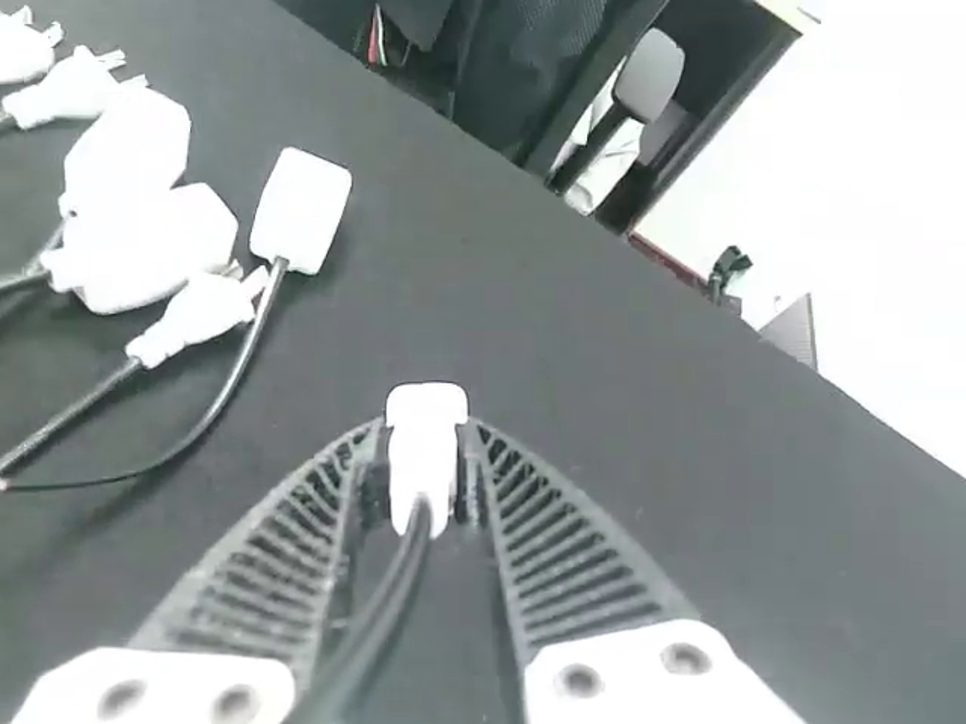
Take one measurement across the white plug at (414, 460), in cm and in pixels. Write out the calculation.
Actual size ≈ 1.2 cm
Edge pixels: (388, 460), (456, 460)
Size in pixels = 456 − 388 = 68 px
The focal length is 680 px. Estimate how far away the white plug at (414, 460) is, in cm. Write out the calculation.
Distance from the camera = focal length × actual size / size in pixels = 680 × 1.2 / 68 = 12.0 cm
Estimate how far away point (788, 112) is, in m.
1.061
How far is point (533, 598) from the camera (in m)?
0.090
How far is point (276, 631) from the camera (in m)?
0.084
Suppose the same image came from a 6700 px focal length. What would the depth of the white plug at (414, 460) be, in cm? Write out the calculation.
Distance from the camera = focal length × actual size / size in pixels = 6700 × 1.2 / 68 = 118.2 cm
